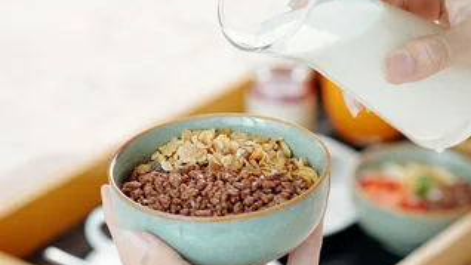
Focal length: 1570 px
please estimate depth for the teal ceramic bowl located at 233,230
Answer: 81.2 cm
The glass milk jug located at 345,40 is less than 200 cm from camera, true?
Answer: yes
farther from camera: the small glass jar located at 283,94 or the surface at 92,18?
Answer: the surface at 92,18
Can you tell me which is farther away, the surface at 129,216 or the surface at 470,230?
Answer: the surface at 470,230
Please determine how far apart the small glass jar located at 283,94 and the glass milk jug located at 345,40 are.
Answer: 63.4 cm
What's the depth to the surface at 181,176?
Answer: 82.5 cm
